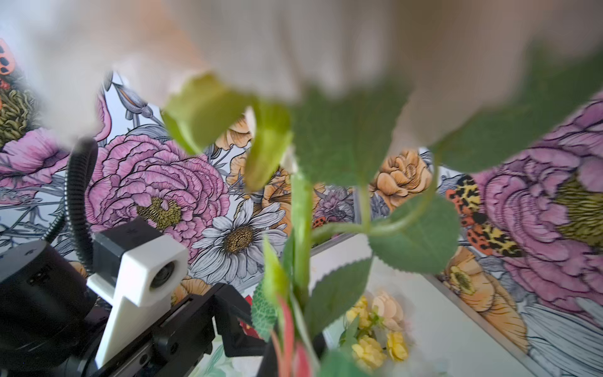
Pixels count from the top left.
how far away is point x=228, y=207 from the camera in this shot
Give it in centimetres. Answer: Approximately 59.9 cm.
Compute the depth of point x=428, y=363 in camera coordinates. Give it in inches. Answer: Looks like 16.3 in.
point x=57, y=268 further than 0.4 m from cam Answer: Nope.
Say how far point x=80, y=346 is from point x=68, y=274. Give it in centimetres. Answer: Roughly 5.5 cm in a straight line.
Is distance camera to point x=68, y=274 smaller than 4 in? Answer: Nope.
